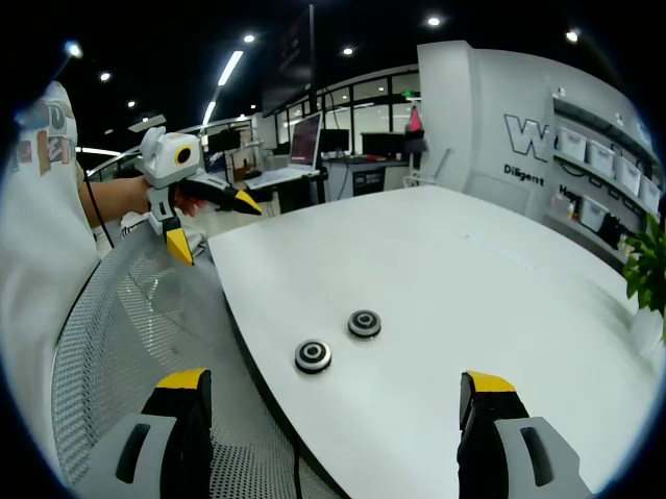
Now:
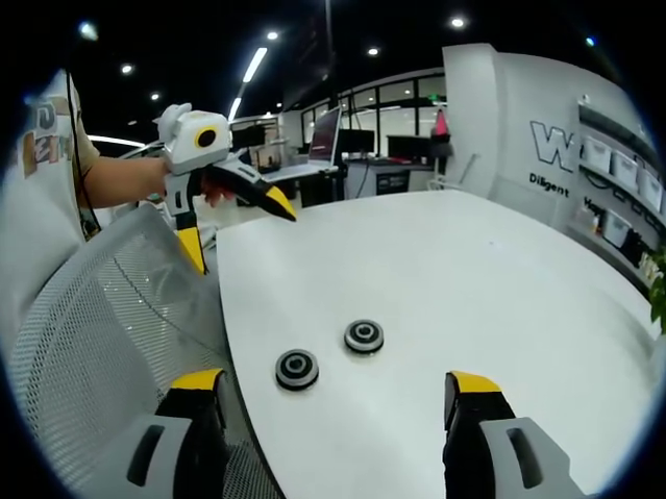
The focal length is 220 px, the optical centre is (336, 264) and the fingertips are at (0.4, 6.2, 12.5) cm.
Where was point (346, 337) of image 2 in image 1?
[350, 324]
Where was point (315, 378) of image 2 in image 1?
[328, 362]
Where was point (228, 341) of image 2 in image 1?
[241, 335]
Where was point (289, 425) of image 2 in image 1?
[313, 404]
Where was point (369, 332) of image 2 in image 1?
[369, 320]
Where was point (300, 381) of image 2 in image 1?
[317, 365]
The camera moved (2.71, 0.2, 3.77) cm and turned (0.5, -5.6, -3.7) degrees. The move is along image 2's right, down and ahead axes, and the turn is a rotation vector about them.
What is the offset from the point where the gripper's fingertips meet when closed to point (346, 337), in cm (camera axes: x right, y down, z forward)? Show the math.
Match in image 1: (350, 324)
Lens distortion: small
With the camera's turn undone = (350, 324) rotated by (-0.5, 5.6, 3.7) degrees = (368, 328)
Disparity in x = 368 - 346 = 22 px
Pixels from centre = 368 - 336 = 32 px
Depth = (focal length × move right - pixels from centre × move ahead) / disparity = (220 × 2.71 - 32 × 3.77) / 22 = (596.2 - 120.64) / 22 = 475.56 / 22 = 21.6 cm
Right of the camera ≈ 1.1 cm
Down from the camera ≈ 7.4 cm
From the fingertips = (right, down, depth) - fingertips = (1.1, 7.4, 21.6) - (0.4, 6.2, 12.5) = (0.7, 1.2, 9.1) cm
Between the fingers? no
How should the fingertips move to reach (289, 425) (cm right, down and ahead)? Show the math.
Match in image 1: (313, 404)
Lens distortion: too large to triangulate
Depth by eye ≈ 15.2 cm
Right of the camera ≈ -4.1 cm
Down from the camera ≈ 14.1 cm
From the fingertips = (right, down, depth) - fingertips = (-4.1, 14.1, 15.2) - (0.4, 6.2, 12.5) = (-4.5, 7.9, 2.7) cm
Between the fingers? no
